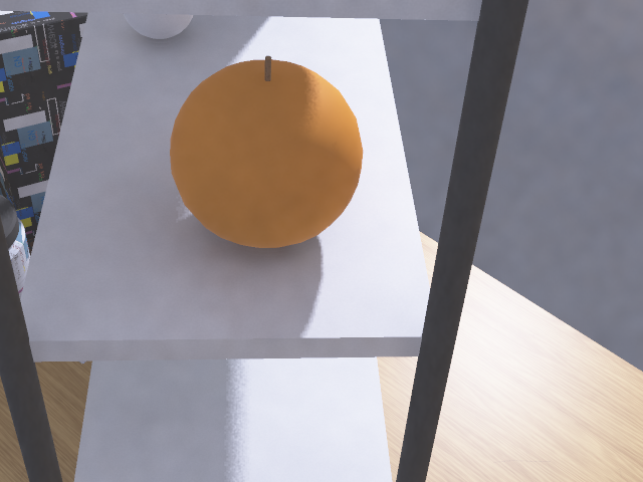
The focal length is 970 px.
Check: the point at 113,211 nearer than 1000 mm to camera?
(A) No
(B) Yes
(B)
Is distance camera to the point at 230,215 smaller than 180 mm?
(A) Yes
(B) No
(B)
how much behind the point at 489,52 is the point at 316,253
(A) 128 mm
(B) 285 mm
(C) 191 mm
(A)
what is distance of the point at 519,63 to the camera
(A) 1153 mm
(B) 622 mm
(A)
Does the point at 587,171 fall at a range of less than 590 mm from the camera?
(A) No
(B) Yes
(A)
How far away from the viewer does the point at 272,79 sit?
(A) 618 mm
(B) 383 mm
(B)
